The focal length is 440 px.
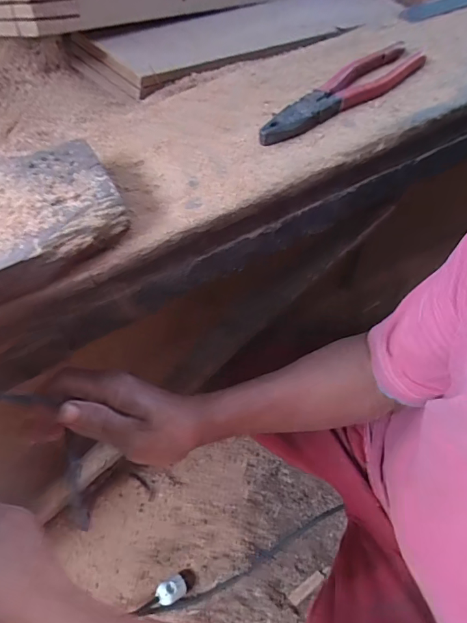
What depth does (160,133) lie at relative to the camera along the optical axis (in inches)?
15.73

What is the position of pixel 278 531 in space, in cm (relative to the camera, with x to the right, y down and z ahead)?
(8.2, 40.6, 80.5)

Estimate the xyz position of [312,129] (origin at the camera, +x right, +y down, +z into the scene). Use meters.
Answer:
(0.070, -0.161, 0.385)

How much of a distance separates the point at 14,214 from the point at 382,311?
88.5cm

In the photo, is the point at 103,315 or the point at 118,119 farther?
the point at 118,119

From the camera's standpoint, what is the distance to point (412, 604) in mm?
445

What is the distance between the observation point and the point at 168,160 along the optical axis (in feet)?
1.242

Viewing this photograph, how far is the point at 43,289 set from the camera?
31.3 centimetres

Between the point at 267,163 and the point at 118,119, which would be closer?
the point at 267,163

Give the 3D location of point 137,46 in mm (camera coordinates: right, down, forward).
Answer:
(-103, -285, 469)

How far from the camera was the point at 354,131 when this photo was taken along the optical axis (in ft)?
1.263

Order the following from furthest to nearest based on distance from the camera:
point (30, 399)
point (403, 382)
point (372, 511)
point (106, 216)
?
point (372, 511), point (403, 382), point (30, 399), point (106, 216)

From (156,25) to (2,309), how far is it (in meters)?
0.391

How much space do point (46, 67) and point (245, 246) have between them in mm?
336

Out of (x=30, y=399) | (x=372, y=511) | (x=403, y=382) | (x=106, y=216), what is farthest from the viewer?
(x=372, y=511)

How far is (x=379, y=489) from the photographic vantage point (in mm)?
510

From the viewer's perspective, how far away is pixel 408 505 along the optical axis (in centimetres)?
39.1

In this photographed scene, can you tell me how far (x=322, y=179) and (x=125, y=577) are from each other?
76.1 cm

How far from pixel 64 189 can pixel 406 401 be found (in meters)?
0.348

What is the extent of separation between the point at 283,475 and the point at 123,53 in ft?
2.413

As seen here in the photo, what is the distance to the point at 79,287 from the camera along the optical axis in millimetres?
328

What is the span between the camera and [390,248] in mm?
933
